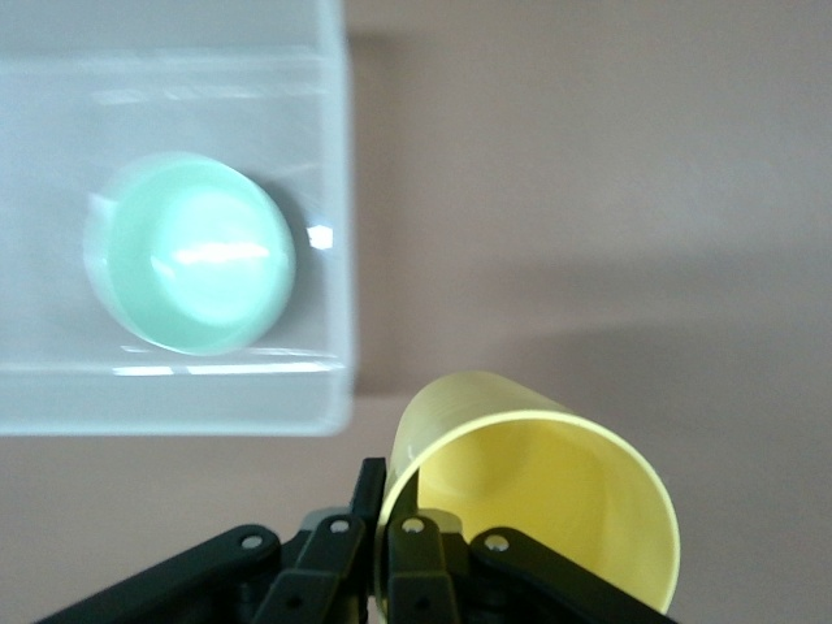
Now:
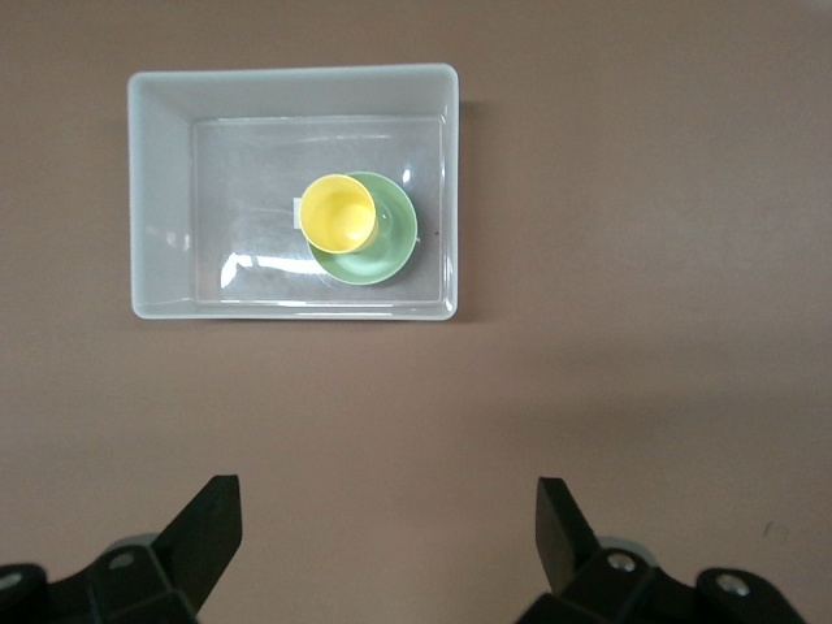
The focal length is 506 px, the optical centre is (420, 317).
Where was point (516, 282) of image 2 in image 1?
[459, 332]
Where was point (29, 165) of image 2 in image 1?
out of view
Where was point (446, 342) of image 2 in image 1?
[352, 425]
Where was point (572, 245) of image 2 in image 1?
[547, 273]
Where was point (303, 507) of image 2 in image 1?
out of view
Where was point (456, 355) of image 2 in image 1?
[368, 444]
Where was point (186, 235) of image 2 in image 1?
out of view
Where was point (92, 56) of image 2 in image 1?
out of view
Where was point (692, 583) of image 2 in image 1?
on the gripper
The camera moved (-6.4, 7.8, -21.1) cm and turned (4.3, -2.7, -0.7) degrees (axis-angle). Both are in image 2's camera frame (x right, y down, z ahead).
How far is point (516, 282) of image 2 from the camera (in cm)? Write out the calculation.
Match in image 1: (459, 332)
Lens distortion: small
With the camera's turn undone = (459, 332) rotated by (-4.3, 2.7, 0.7) degrees = (483, 371)
Shift in y = 371 − 282 = 89 px
Pixels from centre = 371 − 317 = 54 px
Depth = (focal length × move down − pixels from centre × move ahead) / shift = (506 × 7.8 − 54 × (-21.1)) / 89 = (3946.8 − (-1139.4)) / 89 = 5086.2 / 89 = 57.1 cm
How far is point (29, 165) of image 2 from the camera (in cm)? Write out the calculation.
Match in image 1: out of view, so can't triangulate
Depth ≈ 59.2 cm
